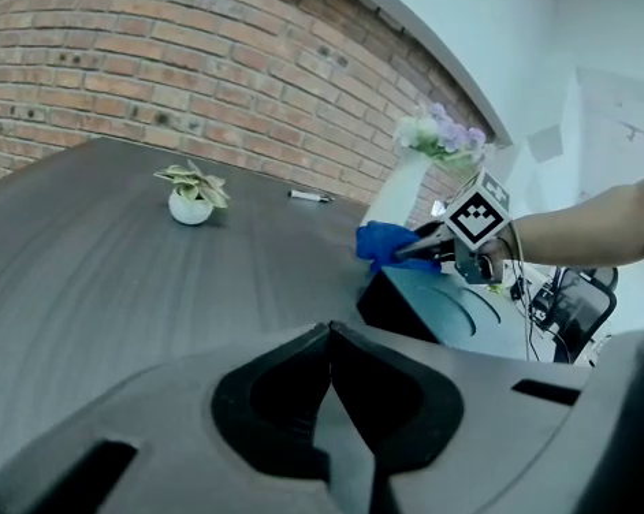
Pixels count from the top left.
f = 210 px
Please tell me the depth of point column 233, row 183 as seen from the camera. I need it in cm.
It's 46.4 cm away.
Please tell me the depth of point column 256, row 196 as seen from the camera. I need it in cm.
It's 45.7 cm away.
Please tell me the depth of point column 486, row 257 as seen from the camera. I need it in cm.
It's 26.2 cm away.
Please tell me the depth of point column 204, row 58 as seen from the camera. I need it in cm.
It's 35.5 cm away.
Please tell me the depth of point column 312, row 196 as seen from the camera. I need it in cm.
It's 59.1 cm away.
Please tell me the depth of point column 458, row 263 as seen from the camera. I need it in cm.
It's 26.8 cm away.
